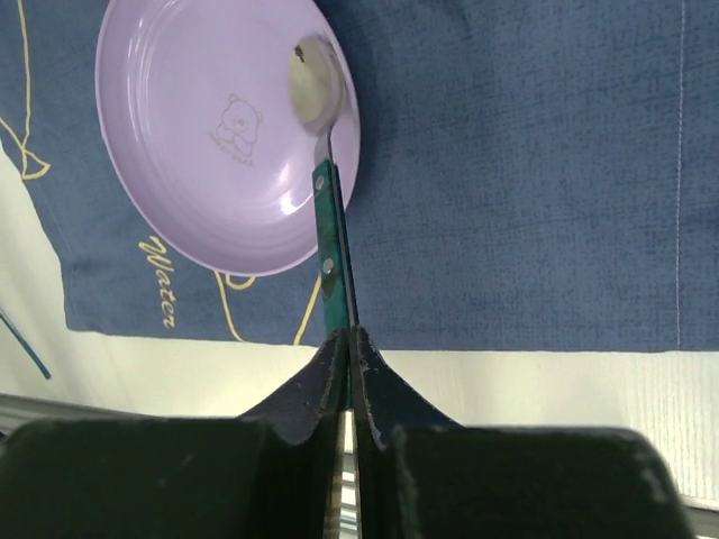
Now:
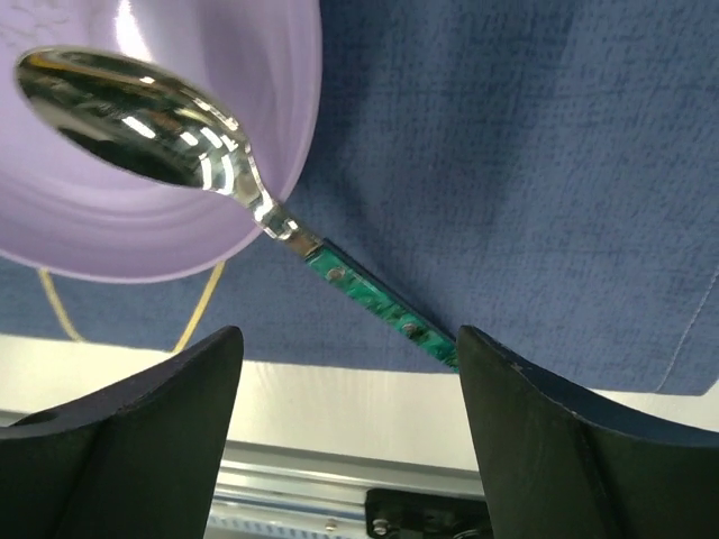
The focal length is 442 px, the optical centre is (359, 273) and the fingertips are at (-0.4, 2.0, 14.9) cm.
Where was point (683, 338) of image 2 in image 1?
[678, 286]
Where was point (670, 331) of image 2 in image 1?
[663, 281]
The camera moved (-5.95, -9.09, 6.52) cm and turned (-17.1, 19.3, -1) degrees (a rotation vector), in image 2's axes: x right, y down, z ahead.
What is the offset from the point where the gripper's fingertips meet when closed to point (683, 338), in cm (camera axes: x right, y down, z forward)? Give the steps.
Same point in image 1: (678, 286)
Lens distortion: small
With the camera's turn undone = (678, 286) rotated by (17.1, -19.3, 1) degrees = (496, 162)
Disparity in x = 496 − 683 = -187 px
Pixels from centre = 496 − 359 = 137 px
Depth = (focal length × move right − pixels from centre × move ahead) / disparity = (442 × (-5.95) − 137 × 6.52) / (-187) = (-2629.9 − 893.24) / (-187) = -3523.14 / (-187) = 18.8 cm
Right of the camera ≈ 14.0 cm
Down from the camera ≈ 2.8 cm
Offset = (right, down, depth) − fingertips = (14.0, 2.8, 18.8) − (-0.4, 2.0, 14.9) = (14.4, 0.8, 3.9) cm
Would closing now pinch that exact spot? no
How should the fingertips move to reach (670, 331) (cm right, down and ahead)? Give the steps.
Same point in image 1: (663, 281)
Lens distortion: small
With the camera's turn undone = (663, 281) rotated by (17.1, -19.3, 1) degrees = (486, 157)
Disparity in x = 486 − 670 = -184 px
Pixels from centre = 486 − 359 = 127 px
Depth = (focal length × move right − pixels from centre × move ahead) / disparity = (442 × (-5.95) − 127 × 6.52) / (-184) = (-2629.9 − 828.04) / (-184) = -3457.94 / (-184) = 18.8 cm
Right of the camera ≈ 13.4 cm
Down from the camera ≈ 2.5 cm
Offset = (right, down, depth) − fingertips = (13.4, 2.5, 18.8) − (-0.4, 2.0, 14.9) = (13.8, 0.5, 3.9) cm
Would closing now pinch that exact spot? no
